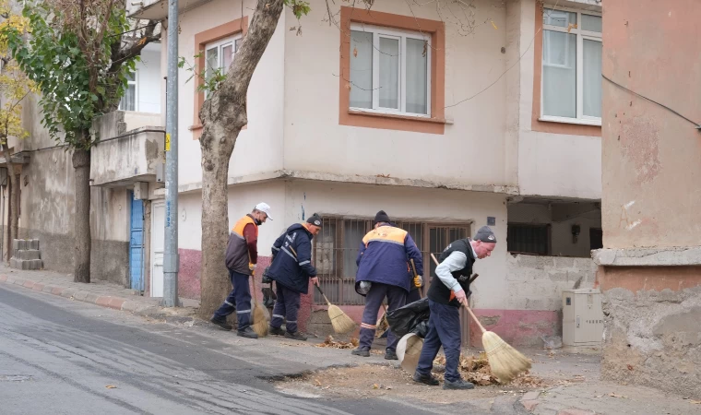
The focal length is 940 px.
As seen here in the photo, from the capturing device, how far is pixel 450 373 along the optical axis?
967 centimetres

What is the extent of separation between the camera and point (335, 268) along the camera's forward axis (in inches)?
602

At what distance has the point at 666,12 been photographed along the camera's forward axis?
970 centimetres

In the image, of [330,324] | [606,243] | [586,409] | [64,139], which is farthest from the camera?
[64,139]

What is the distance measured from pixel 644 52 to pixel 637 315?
2.79 meters

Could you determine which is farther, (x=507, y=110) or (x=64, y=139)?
(x=64, y=139)

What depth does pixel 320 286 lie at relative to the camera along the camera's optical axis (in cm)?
1505

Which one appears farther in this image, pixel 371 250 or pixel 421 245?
pixel 421 245

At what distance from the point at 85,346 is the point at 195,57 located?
647 cm

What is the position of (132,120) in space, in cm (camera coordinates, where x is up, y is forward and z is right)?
(187, 2014, -469)

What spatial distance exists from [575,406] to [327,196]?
24.1ft

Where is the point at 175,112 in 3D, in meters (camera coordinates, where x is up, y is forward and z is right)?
(1.52, 15.02, -2.80)

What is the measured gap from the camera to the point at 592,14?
56.7 feet

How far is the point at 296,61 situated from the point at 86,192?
27.0ft

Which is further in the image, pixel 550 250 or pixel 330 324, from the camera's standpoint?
pixel 550 250

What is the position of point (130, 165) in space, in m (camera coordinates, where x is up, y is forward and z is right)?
(0.85, 18.91, -4.44)

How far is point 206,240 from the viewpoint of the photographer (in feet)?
45.5

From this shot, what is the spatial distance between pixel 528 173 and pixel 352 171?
10.8ft

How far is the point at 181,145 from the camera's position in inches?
693

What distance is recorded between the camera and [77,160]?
2108 centimetres

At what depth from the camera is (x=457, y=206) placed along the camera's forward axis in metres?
16.3

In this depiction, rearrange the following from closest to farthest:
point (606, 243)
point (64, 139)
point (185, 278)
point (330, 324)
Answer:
point (606, 243)
point (330, 324)
point (185, 278)
point (64, 139)

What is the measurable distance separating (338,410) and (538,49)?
9943mm
